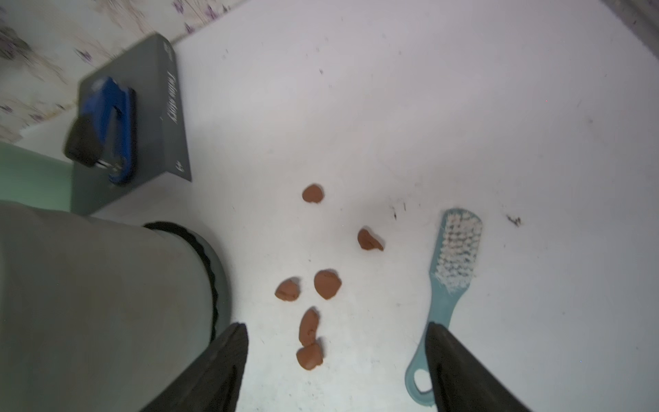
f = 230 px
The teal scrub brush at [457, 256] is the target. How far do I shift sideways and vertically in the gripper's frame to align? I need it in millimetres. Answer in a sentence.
It's 116 mm to the right and 47 mm down in the gripper's frame.
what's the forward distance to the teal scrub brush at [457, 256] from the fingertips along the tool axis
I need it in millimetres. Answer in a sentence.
The forward offset of the teal scrub brush at [457, 256] from the gripper's fingertips along the tool axis is 109 mm.
